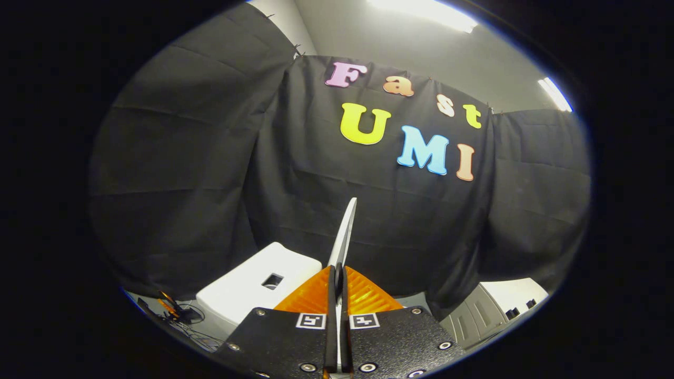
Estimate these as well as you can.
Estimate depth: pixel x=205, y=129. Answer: 578 mm
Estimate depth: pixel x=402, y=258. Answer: 1050 mm
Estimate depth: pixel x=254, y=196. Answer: 1014 mm
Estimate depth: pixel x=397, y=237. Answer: 1033 mm
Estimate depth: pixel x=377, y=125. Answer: 1045 mm
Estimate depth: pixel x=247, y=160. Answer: 931 mm
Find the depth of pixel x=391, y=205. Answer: 1024 mm
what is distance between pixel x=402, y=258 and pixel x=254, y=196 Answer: 1087 mm
